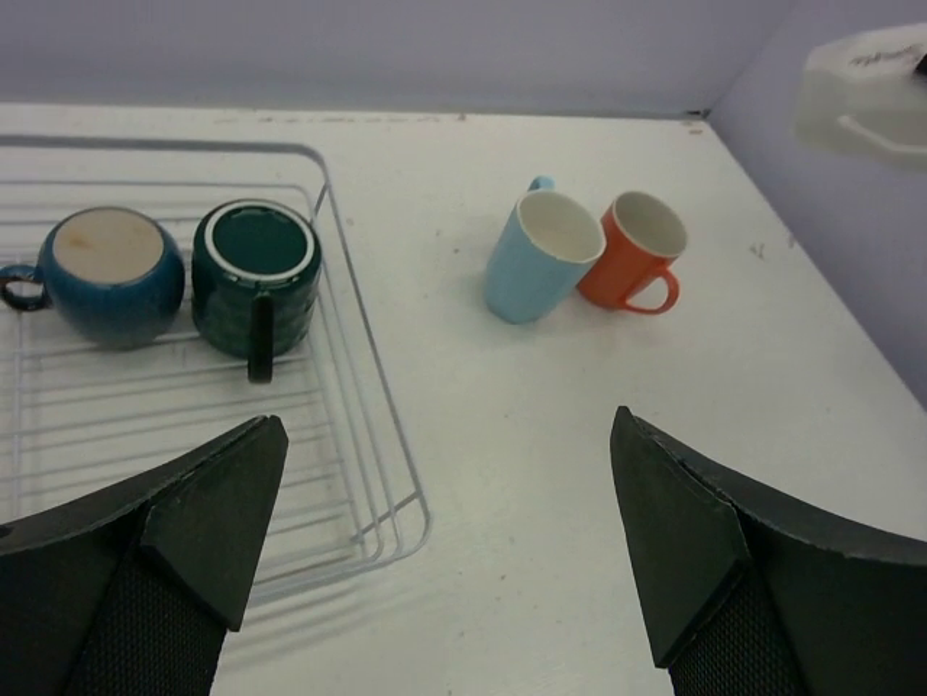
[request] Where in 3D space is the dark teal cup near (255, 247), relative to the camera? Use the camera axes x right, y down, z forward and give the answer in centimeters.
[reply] -14.2, -6.9, 36.8
